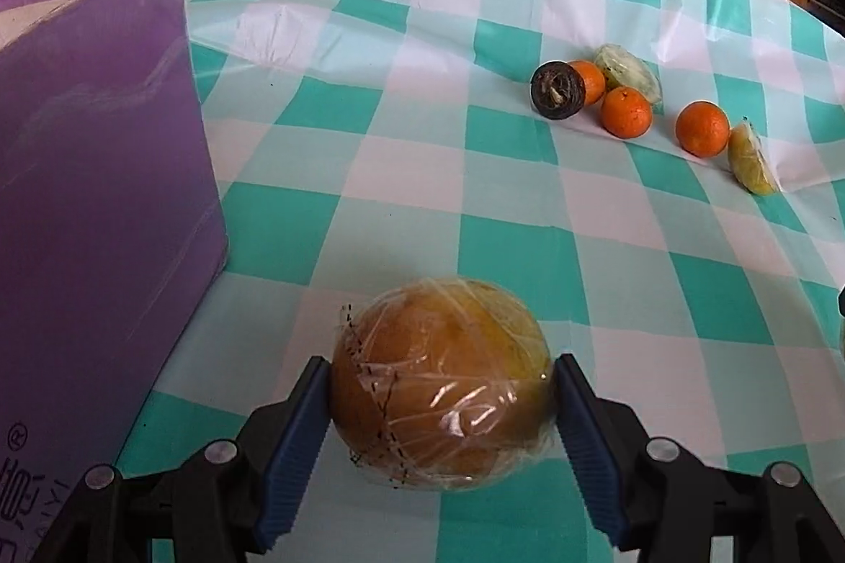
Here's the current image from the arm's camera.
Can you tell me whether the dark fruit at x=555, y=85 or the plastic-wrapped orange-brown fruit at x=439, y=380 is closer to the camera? The plastic-wrapped orange-brown fruit.
